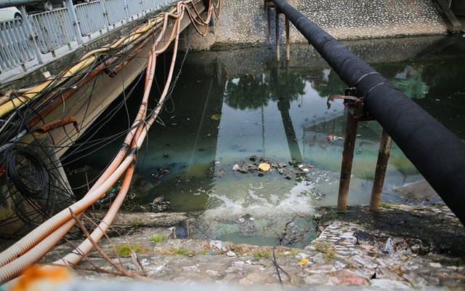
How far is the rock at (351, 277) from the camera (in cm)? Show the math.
Edge pixels: (329, 277), (368, 280)
Actual span ≈ 36.4 cm
Apparent span = √((368 − 329)² + (280 − 277)²) = 39 px
Focal length ≈ 280 px
Distance from the camera = focal length × actual span / apparent span = 280 × 36.4 / 39 = 261.3 cm
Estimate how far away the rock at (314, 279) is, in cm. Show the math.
Edge pixels: (304, 279), (327, 279)
Actual span ≈ 21.6 cm
Apparent span = 327 − 304 = 23 px
Distance from the camera = focal length × actual span / apparent span = 280 × 21.6 / 23 = 263.0 cm
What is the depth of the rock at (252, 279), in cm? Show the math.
Edge pixels: (239, 281), (266, 276)
Actual span ≈ 26.2 cm
Apparent span = √((266 − 239)² + (281 − 276)²) = 27 px
Distance from the camera = focal length × actual span / apparent span = 280 × 26.2 / 27 = 271.7 cm
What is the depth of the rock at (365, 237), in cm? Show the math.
Edge pixels: (354, 236), (373, 236)
Actual span ≈ 24.4 cm
Apparent span = 373 − 354 = 19 px
Distance from the camera = focal length × actual span / apparent span = 280 × 24.4 / 19 = 359.6 cm
